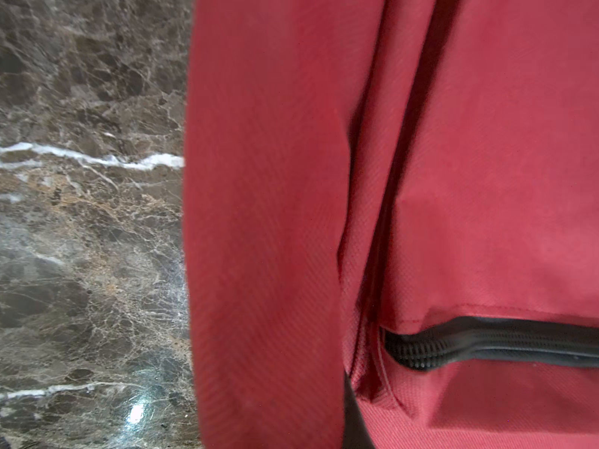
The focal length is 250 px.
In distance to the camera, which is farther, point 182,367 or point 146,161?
point 182,367

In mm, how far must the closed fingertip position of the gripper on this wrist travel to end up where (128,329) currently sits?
176

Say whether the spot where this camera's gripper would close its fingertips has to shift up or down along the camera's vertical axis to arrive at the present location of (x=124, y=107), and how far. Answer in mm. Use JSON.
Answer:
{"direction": "up", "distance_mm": 119}

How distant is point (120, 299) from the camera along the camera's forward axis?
195mm

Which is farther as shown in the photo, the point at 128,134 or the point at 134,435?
the point at 134,435

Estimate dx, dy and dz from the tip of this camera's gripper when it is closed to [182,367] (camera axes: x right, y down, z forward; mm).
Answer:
(-103, 61, 120)

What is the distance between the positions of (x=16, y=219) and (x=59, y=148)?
2.13 inches

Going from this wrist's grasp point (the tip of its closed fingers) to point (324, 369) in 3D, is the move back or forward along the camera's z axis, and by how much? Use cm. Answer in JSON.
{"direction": "back", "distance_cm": 2.9}

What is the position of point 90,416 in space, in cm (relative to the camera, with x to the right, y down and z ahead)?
(-17.2, 14.8, 21.7)

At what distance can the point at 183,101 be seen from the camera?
167 millimetres

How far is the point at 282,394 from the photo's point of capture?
2.33 inches

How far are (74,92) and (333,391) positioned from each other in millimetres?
209

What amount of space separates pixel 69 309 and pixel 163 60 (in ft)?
0.583

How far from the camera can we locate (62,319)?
19.5 cm

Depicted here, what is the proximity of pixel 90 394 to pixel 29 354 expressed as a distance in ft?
0.170

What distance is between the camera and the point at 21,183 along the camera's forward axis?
17.0 cm

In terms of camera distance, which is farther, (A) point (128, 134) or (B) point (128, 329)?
(B) point (128, 329)

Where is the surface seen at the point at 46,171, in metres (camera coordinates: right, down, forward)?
(-0.161, -0.032, 0.170)

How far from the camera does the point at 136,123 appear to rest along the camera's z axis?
0.168m

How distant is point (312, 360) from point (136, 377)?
0.711 feet

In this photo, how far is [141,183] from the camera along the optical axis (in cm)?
17.7

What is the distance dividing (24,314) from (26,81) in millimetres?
148

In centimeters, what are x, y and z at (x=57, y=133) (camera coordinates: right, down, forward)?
(-15.0, -5.3, 16.5)

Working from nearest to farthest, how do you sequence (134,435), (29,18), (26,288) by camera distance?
(29,18), (26,288), (134,435)

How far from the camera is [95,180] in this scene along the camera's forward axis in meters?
0.174

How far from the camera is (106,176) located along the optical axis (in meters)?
0.174

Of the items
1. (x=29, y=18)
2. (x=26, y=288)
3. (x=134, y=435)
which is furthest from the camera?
(x=134, y=435)
